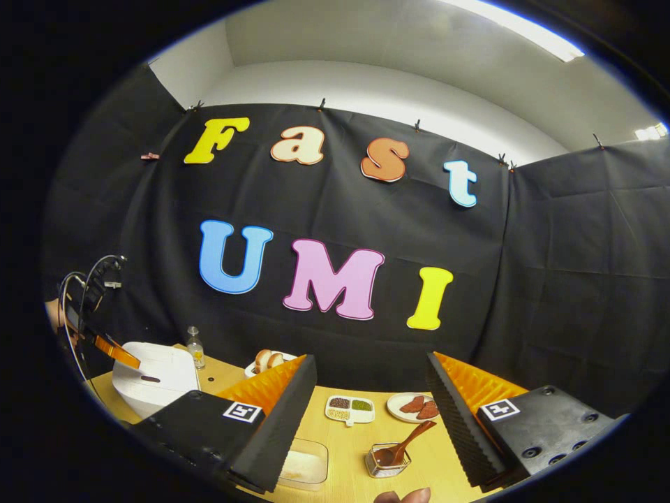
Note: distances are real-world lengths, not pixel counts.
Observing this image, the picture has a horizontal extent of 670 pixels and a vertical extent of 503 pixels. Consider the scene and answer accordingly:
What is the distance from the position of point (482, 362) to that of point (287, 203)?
3.992 feet

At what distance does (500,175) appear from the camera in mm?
964

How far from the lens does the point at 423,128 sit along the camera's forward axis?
1018 millimetres

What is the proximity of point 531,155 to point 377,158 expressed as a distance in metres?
1.41

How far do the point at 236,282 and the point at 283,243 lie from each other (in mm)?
263

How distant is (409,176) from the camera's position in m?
0.92

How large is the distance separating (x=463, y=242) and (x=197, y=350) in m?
1.21

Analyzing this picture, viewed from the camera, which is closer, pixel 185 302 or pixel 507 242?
pixel 185 302

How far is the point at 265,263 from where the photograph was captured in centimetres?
84.0

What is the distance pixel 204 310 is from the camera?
0.80 meters

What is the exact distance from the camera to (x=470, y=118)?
3.497 feet

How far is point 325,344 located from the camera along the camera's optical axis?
2.715ft

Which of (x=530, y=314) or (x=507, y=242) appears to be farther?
(x=507, y=242)

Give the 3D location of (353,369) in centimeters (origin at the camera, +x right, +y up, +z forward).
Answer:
(5.9, -55.8, 82.0)

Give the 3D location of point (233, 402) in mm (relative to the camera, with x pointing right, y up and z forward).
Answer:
(-49, -74, 69)

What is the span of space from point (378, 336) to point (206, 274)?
0.76 meters

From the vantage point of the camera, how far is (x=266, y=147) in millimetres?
865

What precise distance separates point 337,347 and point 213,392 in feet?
1.76

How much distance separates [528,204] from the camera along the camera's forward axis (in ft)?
2.68

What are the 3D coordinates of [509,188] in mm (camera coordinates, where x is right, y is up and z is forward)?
(990, 429, 958)
